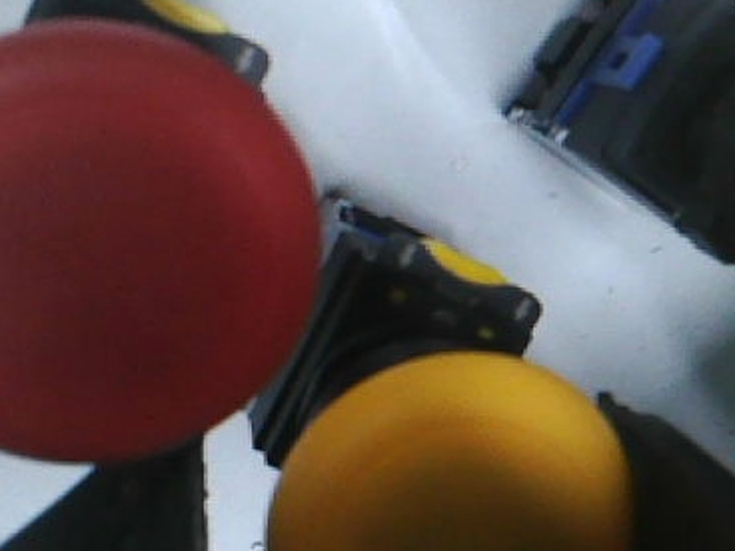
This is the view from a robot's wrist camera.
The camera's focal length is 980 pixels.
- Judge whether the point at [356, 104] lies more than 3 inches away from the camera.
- yes
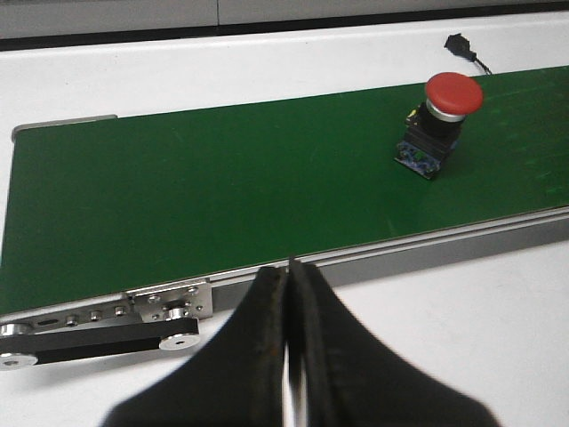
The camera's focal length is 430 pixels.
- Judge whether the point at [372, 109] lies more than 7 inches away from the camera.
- yes
